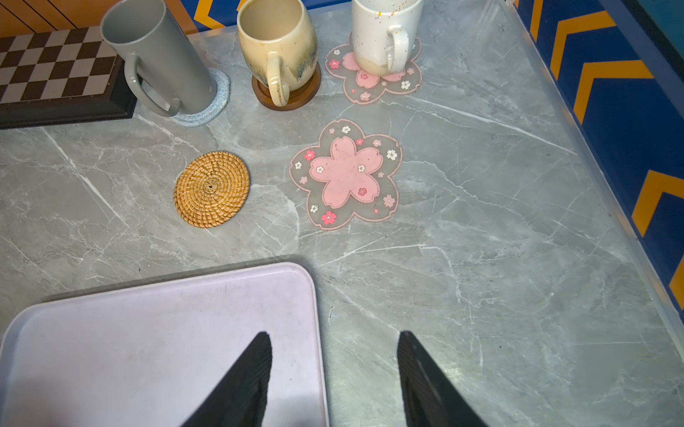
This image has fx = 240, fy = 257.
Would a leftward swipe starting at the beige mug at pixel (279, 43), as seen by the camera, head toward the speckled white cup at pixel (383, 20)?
no
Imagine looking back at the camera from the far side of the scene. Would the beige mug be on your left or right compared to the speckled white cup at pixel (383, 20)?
right
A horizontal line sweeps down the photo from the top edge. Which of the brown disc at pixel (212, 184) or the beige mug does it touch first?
the beige mug
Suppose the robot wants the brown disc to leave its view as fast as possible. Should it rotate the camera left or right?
right
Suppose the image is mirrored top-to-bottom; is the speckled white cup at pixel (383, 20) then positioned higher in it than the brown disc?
no
